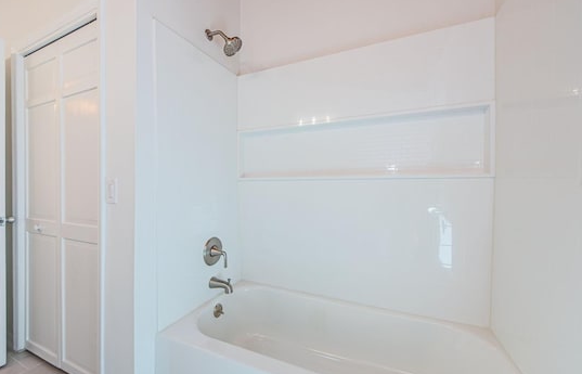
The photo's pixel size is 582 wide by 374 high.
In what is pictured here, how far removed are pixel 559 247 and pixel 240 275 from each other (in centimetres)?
165

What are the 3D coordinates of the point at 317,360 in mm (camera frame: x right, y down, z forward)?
(142, 1010, 1585)

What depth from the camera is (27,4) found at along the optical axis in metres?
1.50

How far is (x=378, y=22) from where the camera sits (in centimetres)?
161

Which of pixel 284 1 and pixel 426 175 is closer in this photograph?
pixel 426 175

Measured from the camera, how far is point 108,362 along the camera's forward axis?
1227 millimetres

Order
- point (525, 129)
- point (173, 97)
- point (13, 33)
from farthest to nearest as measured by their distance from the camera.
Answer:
point (13, 33) > point (173, 97) > point (525, 129)

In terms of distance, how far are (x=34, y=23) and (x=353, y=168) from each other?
213 centimetres

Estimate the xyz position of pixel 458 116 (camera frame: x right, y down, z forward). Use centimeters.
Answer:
(85, -36, 143)

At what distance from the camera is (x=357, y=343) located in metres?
1.56

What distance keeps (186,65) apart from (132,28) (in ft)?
1.04

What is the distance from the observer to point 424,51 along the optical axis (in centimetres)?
145

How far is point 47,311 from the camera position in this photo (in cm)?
152

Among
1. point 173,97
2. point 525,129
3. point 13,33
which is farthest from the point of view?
point 13,33

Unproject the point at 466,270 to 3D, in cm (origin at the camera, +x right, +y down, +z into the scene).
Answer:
(86, 41, 141)

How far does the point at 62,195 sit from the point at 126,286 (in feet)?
2.42

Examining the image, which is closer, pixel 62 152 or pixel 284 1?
pixel 62 152

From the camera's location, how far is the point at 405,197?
148 cm

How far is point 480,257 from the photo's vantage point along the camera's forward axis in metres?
1.38

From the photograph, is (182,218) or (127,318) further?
(182,218)

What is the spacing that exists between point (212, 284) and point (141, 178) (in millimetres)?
806

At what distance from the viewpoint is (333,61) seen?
1635mm

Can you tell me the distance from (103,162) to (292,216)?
1.11 m
